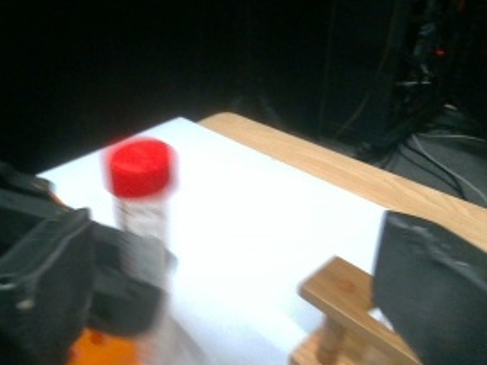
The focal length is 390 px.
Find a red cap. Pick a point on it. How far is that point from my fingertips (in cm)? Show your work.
Where the fingertips would meet: pixel (225, 235), depth ≈ 11.2 cm
Red cap: pixel (139, 159), depth ≈ 11.0 cm
Forward = object depth - fingertip depth = 11.0 - 11.2 = -0.2 cm
Right of the fingertips ≈ -2.5 cm
Down from the fingertips ≈ -2.2 cm
Straight-line distance = √(forward² + right² + down²) = √((-0.2)² + (-2.5)² + (-2.2)²) = 3.3 cm
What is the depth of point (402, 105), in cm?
164.1
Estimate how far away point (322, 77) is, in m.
1.47
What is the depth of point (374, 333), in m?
0.19
